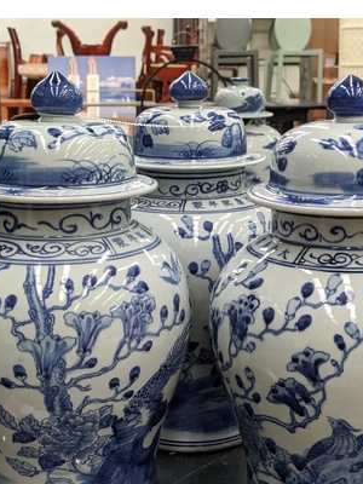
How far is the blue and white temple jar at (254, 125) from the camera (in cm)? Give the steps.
Endpoints: (230, 78), (268, 177)
Actual size ≈ 24.3 cm
Size in pixels = sqrt((268 - 230)^2 + (177 - 78)^2) = 106 px
Focal length ≈ 790 px
Depth = focal length * actual size / size in pixels = 790 * 24.3 / 106 = 181.1 cm
